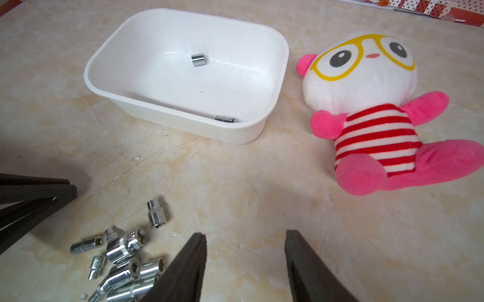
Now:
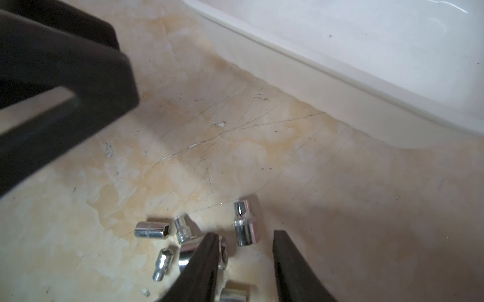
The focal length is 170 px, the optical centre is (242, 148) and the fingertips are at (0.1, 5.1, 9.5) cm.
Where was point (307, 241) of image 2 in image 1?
[199, 212]
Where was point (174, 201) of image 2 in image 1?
[104, 220]
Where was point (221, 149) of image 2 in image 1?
[138, 174]
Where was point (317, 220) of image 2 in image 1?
[204, 198]
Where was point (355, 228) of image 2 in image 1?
[225, 195]
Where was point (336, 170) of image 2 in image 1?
[212, 166]
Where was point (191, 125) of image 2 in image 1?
[114, 164]
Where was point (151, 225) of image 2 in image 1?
[84, 242]
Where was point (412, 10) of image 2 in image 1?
[242, 73]
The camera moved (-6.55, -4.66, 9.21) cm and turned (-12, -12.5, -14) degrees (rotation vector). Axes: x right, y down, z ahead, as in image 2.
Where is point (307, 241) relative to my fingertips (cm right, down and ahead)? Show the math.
Same point in image 1: (199, 212)
Lens distortion: small
Without the rotation = (199, 212) rotated by (12, 12.5, 14) degrees = (229, 166)
Parallax in x = 229 - 307 = -78 px
Pixels from centre = 229 - 242 = -13 px
Depth = (focal length * move right - pixels from centre * move ahead) / parallax = (170 * (-6.55) - (-13) * 9.21) / (-78) = (-1113.5 - (-119.73)) / (-78) = -993.77 / (-78) = 12.7 cm
Right of the camera ~ 4.9 cm
Down from the camera ~ 6.5 cm
Offset = (right, down, depth) - fingertips = (4.9, 6.5, 12.7) - (0.1, 5.1, 9.5) = (4.8, 1.4, 3.2) cm
If I closed now, would that point be between the fingertips? no
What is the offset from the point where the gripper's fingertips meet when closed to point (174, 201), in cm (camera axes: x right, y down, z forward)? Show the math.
Same point in image 1: (104, 220)
Lens distortion: small
Without the rotation = (104, 220) rotated by (12, 12.5, 14) degrees = (154, 150)
Parallax in y = 150 - 201 = -51 px
Pixels from centre = 150 - 148 = 2 px
Depth = (focal length * move down - pixels from centre * move ahead) / parallax = (170 * (-4.66) - 2 * 9.21) / (-51) = (-792.2 - 18.42) / (-51) = -810.62 / (-51) = 15.9 cm
Right of the camera ~ -6.4 cm
Down from the camera ~ 4.6 cm
Offset = (right, down, depth) - fingertips = (-6.4, 4.6, 15.9) - (0.1, 5.1, 9.5) = (-6.5, -0.5, 6.4) cm
If I closed now, would that point be between the fingertips? no
